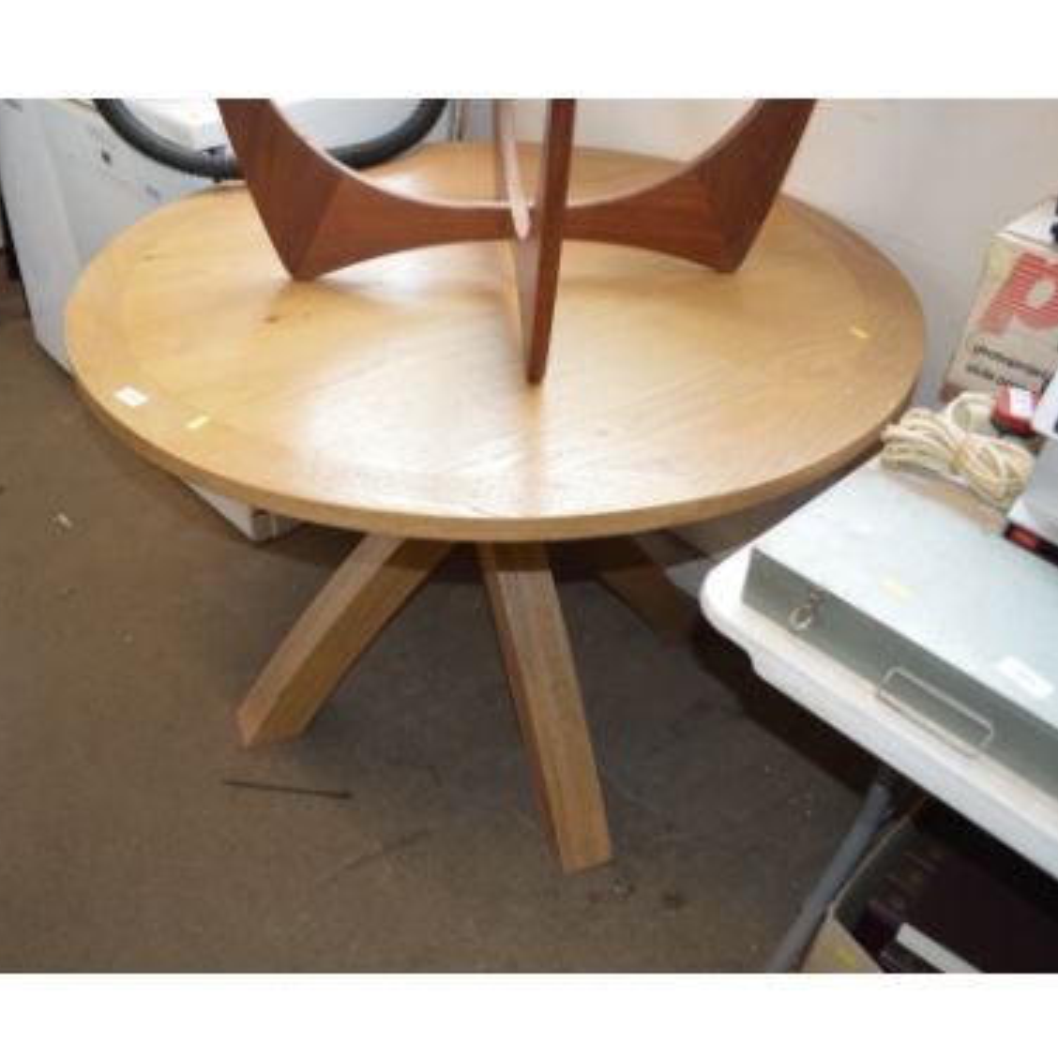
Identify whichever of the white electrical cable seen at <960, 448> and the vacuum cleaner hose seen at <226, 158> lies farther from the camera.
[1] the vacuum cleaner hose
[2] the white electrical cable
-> 1
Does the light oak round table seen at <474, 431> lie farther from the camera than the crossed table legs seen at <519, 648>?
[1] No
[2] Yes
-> 1
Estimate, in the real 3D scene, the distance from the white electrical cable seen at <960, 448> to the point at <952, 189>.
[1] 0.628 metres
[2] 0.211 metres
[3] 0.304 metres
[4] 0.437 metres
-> 1
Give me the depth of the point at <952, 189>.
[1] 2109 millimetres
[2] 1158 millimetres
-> 1
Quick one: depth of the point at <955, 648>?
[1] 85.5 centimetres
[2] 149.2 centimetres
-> 2
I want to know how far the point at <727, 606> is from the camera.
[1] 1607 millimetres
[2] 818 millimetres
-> 1
